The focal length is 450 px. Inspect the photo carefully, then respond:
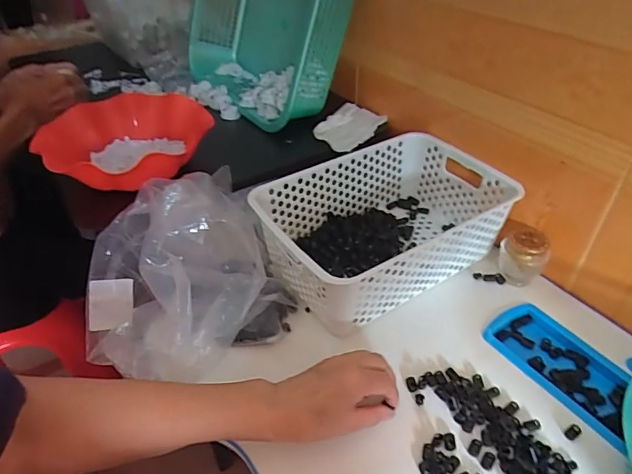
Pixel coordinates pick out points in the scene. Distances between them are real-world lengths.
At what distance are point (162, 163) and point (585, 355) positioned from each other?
57.2 centimetres

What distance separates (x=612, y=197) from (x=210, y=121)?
534 millimetres

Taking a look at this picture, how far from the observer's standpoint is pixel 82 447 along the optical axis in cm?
36.1

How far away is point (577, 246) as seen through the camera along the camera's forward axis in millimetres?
580

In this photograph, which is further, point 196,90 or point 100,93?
point 100,93

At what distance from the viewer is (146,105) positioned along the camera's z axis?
782mm

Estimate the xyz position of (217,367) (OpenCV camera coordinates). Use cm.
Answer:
(-11.9, 15.8, 54.4)

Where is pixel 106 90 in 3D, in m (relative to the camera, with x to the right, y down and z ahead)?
(-0.484, -0.338, 1.035)

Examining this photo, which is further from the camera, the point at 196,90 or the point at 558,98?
the point at 196,90

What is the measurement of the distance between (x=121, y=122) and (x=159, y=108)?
68mm

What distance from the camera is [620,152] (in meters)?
0.493

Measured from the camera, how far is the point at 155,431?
379 millimetres

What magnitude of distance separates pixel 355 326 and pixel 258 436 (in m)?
0.181

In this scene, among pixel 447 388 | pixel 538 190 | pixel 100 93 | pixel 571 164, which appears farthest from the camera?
pixel 100 93

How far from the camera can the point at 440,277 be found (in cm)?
60.0

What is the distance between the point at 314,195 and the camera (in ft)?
2.172

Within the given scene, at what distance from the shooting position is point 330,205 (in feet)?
2.250

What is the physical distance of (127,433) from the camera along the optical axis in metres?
0.370

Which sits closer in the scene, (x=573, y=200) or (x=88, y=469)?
(x=88, y=469)

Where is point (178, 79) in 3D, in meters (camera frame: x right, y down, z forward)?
(-0.298, -0.342, 0.974)

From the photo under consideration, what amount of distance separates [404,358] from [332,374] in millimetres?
127

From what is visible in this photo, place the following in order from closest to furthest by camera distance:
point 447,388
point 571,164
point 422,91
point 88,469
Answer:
point 88,469 < point 447,388 < point 571,164 < point 422,91

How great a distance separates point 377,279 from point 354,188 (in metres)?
0.245
